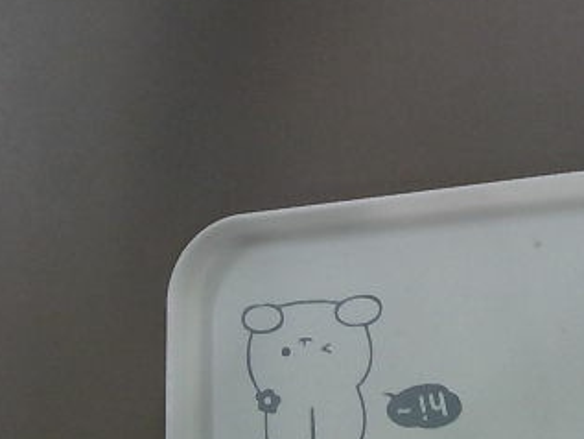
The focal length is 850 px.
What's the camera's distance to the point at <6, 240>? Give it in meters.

0.410

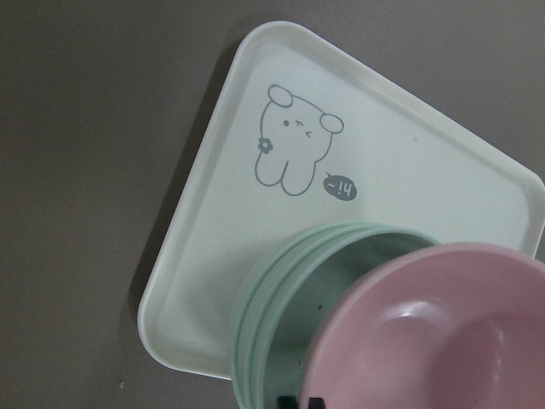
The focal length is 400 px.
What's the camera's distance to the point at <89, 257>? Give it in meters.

0.220

